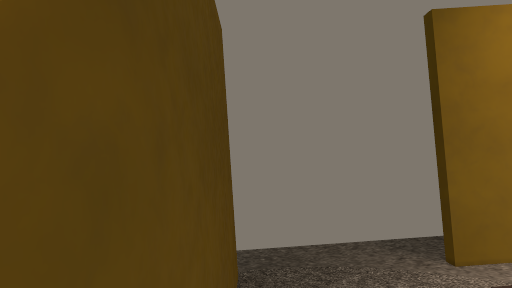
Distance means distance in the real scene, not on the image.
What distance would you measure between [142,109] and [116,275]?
269mm

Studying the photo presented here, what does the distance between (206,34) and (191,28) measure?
43.1cm

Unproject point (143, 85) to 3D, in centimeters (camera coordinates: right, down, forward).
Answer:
(-20.0, -10.4, 55.5)

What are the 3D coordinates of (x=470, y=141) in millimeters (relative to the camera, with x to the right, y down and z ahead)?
(1657, -19, 2404)

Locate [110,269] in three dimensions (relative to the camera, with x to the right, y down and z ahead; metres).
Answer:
(-0.181, 0.156, 0.387)

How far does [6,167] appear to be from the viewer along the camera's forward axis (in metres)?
0.235

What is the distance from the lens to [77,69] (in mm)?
343

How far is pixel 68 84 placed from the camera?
324 mm

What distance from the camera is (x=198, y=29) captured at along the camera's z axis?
1259 mm

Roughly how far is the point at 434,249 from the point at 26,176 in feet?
10.610

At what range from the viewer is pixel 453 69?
2425mm

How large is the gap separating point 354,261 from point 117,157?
2.614 meters

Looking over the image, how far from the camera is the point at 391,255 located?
2712 mm

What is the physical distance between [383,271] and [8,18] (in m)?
2.654

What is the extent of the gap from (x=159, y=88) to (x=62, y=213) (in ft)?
1.307

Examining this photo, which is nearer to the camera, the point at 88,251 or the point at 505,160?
the point at 88,251

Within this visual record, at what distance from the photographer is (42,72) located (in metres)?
0.284

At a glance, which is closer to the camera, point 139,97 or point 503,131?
point 139,97

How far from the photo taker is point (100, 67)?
39.7 centimetres

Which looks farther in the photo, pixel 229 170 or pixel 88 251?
pixel 229 170

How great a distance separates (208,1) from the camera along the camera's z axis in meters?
1.694

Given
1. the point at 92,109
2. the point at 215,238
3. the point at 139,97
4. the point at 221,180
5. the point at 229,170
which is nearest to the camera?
the point at 92,109

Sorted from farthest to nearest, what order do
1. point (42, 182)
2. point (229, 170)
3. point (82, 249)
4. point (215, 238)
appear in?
1. point (229, 170)
2. point (215, 238)
3. point (82, 249)
4. point (42, 182)
